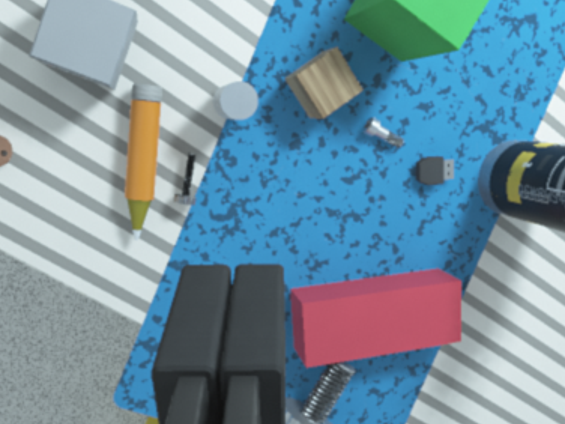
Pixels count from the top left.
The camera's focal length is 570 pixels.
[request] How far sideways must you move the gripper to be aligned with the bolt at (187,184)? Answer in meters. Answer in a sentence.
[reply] For the fingers to line up with the bolt at (187,184), the hand should shift 0.054 m to the left.
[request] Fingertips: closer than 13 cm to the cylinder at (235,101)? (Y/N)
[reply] N
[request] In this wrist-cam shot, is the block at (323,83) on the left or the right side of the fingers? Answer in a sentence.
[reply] The block at (323,83) lies to the gripper's right.
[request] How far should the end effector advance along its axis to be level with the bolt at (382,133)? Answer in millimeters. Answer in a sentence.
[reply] The gripper's remaining advance to be level with the bolt at (382,133) is 289 mm.
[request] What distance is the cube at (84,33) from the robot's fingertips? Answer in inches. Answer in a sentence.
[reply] The separation between the fingertips and the cube at (84,33) measures 10.0 in.
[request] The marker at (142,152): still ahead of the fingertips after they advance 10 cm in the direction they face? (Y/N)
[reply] Y
